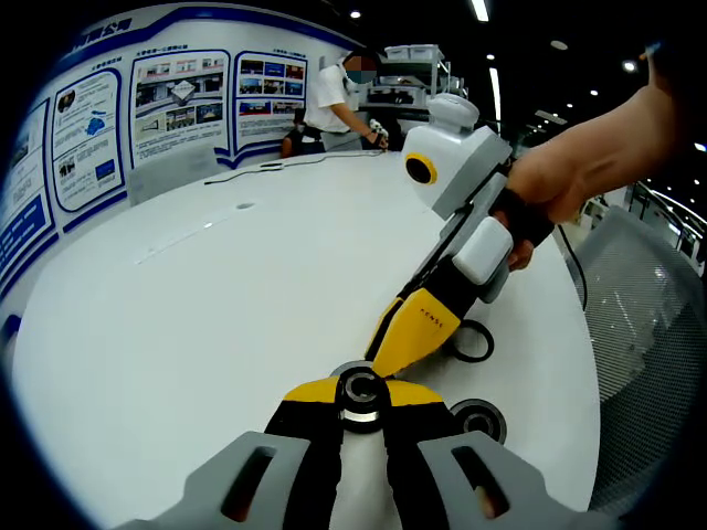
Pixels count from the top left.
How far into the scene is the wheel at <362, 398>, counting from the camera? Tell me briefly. Roughly 11.2 centimeters.
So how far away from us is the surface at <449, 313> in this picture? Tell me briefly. About 11.9 centimeters from the camera.
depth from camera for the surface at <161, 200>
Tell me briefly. 55.0 centimeters from the camera.
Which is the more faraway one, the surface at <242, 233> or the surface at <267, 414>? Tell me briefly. The surface at <242, 233> is the farther one.
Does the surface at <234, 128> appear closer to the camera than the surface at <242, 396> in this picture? no
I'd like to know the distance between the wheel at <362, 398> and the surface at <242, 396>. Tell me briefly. Estimated: 8.0 centimeters.
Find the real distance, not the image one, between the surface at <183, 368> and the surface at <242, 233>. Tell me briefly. Roughly 23.4 centimeters.
